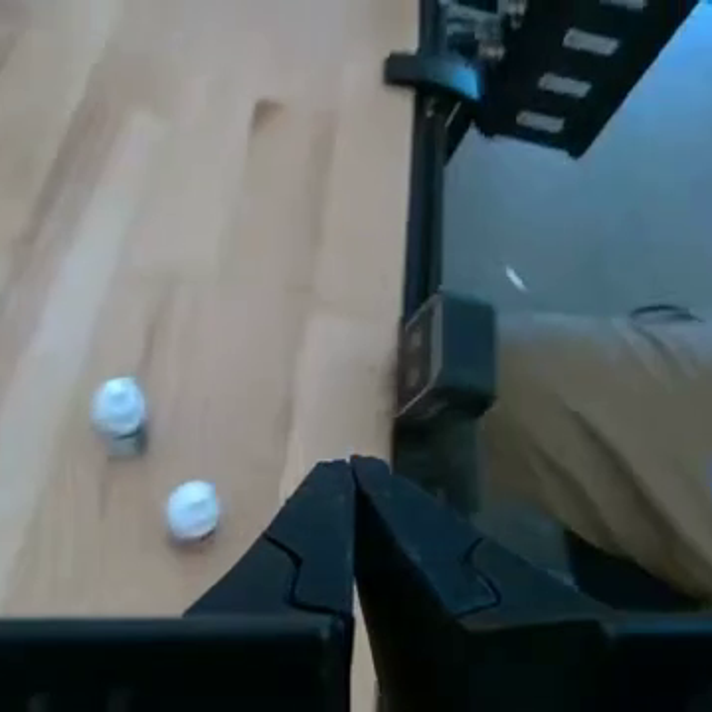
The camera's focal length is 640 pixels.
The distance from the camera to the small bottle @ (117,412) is 9 in.
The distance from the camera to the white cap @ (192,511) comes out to 9 in.
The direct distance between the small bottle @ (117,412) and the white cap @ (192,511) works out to 2 in.
